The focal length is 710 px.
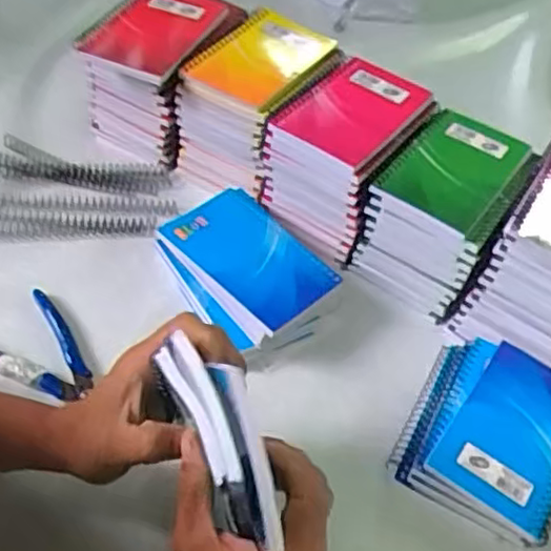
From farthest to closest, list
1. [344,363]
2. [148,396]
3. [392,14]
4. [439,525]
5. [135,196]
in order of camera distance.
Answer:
[392,14], [135,196], [344,363], [439,525], [148,396]

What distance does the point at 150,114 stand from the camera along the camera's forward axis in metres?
0.624

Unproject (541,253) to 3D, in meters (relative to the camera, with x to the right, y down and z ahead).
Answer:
(0.182, -0.015, 0.487)

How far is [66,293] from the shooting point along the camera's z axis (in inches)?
22.21

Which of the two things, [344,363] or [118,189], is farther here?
[118,189]

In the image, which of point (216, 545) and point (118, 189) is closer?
point (216, 545)

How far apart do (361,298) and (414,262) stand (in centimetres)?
6.4

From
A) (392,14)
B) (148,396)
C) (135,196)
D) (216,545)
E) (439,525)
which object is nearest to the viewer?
(216,545)

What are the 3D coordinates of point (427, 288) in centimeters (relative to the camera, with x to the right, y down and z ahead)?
(12.1, 1.0, 56.6)

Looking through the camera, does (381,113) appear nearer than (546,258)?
No

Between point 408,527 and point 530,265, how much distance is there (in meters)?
0.199

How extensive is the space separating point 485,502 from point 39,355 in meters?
0.326

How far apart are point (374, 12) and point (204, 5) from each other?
0.298 meters

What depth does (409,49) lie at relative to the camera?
0.837 meters

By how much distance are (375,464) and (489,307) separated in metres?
0.148

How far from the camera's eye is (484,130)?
58.1 centimetres

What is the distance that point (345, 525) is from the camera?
47.5 cm

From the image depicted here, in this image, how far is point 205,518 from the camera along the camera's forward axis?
351 mm

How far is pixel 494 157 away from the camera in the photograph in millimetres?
570

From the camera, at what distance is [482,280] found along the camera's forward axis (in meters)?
0.528

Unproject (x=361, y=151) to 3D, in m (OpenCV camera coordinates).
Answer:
(0.064, -0.093, 0.533)

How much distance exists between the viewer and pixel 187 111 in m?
0.595

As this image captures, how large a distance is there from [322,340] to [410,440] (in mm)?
110
